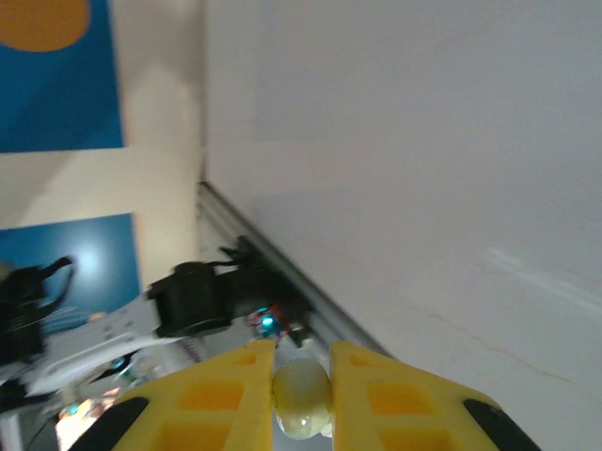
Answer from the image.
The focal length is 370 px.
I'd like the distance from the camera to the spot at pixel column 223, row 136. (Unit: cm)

Roughly 59.1 cm.

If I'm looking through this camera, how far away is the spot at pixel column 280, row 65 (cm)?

Roughly 40.9 cm.

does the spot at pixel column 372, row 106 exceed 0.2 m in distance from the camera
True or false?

True.

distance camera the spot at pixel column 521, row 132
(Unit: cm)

Roughly 20.5 cm.

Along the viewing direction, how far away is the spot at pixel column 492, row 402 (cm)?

Roughly 6.2 cm.

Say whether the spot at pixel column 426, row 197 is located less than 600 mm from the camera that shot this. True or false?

True.

